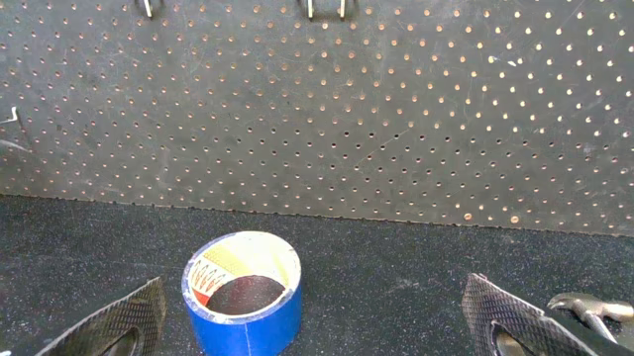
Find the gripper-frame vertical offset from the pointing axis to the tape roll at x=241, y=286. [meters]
down by 0.150 m
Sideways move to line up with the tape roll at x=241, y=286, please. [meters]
left by 0.070 m
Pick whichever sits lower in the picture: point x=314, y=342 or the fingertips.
point x=314, y=342
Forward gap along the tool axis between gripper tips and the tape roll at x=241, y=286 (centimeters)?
13.9 cm
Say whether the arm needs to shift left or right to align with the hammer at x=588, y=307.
right
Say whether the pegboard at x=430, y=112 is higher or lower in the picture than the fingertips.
higher
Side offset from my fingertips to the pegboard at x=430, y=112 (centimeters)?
right by 10.8 cm
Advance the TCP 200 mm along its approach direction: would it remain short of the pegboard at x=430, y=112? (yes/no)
yes
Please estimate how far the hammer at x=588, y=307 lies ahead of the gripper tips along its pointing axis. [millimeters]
111 mm
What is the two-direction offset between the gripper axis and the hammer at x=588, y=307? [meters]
right by 0.218 m, then down by 0.138 m
